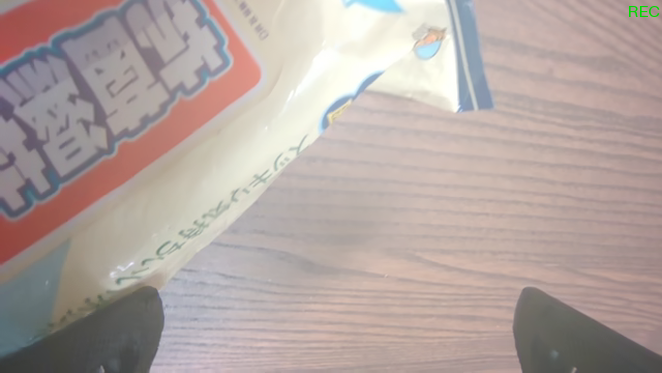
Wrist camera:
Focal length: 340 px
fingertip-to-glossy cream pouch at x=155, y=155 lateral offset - left: 1.4 inches
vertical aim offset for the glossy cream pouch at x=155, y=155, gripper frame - up: 1.8 inches
